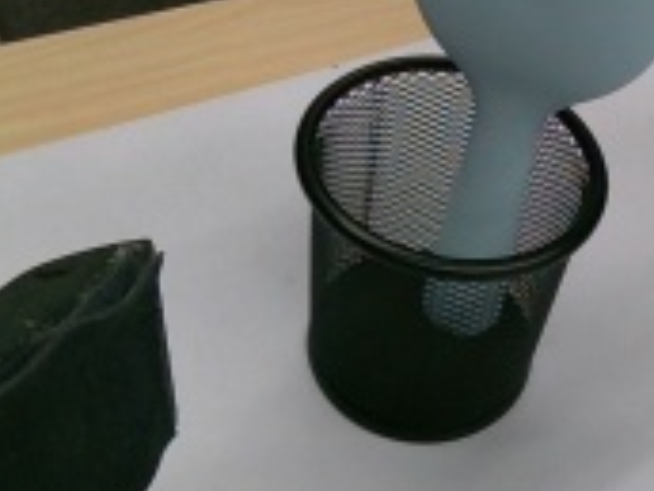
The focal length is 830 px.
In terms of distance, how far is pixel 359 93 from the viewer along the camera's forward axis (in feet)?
0.859

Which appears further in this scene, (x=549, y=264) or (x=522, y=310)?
(x=522, y=310)

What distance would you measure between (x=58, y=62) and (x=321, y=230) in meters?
0.255

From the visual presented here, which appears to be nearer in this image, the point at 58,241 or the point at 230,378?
the point at 230,378

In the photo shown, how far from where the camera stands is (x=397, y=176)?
0.976 feet

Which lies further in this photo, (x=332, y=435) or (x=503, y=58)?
(x=332, y=435)

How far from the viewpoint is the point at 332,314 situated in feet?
0.852

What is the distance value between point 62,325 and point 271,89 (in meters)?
0.337

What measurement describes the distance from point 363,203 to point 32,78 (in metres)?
0.213

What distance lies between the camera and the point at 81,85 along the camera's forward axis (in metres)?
0.434

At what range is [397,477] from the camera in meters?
0.277

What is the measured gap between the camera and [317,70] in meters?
0.449

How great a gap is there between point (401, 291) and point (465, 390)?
0.057m

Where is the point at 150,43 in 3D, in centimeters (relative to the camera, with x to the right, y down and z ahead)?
(-8.6, -10.3, 45.7)

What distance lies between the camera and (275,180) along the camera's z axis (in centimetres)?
36.7

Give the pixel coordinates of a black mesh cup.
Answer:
[446, 272]

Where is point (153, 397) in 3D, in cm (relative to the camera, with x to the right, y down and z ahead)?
(-1.7, 1.5, 8.9)

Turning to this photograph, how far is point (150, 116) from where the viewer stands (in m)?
0.391
